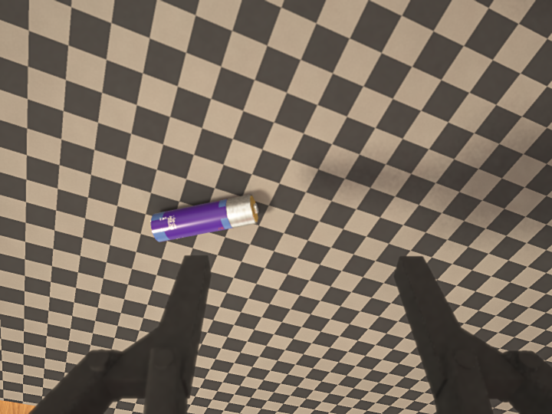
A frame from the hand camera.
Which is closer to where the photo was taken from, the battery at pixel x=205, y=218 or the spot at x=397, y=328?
The battery at pixel x=205, y=218 is nearer the lens.

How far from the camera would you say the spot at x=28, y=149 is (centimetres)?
Roughly 16.9 centimetres from the viewpoint.

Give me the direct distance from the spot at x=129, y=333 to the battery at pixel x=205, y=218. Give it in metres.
Approximately 0.124 metres.

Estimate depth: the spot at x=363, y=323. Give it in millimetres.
246 millimetres.

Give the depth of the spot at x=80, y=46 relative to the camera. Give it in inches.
Close to 5.6 inches.

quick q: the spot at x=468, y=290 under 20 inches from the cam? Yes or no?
Yes.

